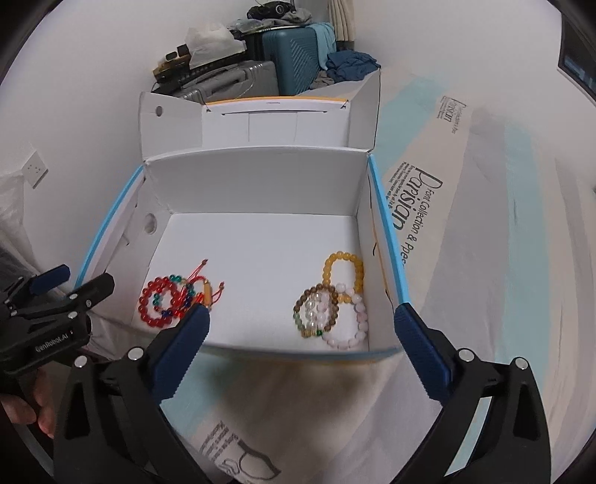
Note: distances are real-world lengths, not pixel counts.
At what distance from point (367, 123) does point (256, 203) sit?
21.1cm

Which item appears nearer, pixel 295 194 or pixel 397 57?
pixel 295 194

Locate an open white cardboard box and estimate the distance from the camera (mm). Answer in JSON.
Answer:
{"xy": [261, 179], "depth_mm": 313}

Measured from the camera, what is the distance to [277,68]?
668 mm

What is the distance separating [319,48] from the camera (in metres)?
0.712

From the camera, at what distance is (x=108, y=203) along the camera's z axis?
61.9 centimetres

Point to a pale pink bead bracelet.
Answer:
(354,320)

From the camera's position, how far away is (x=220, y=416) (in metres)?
0.198

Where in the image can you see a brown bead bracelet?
(317, 309)

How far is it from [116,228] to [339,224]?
0.329m

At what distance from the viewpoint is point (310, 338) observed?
0.252m

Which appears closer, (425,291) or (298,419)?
(298,419)

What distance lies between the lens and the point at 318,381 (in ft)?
0.738

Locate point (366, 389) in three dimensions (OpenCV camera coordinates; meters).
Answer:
(0.071, 0.168, 0.215)

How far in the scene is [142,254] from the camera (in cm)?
29.2

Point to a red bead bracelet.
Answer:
(149, 309)

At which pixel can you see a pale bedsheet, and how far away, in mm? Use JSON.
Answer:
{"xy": [484, 261], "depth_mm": 303}

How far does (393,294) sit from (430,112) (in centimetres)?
75.5

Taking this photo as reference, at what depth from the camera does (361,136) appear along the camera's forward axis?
34.3 cm

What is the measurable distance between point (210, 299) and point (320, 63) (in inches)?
39.28

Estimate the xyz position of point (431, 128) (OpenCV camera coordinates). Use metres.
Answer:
(0.392, -0.350, 0.561)

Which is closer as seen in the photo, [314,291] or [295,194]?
[314,291]

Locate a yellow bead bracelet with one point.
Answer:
[345,266]
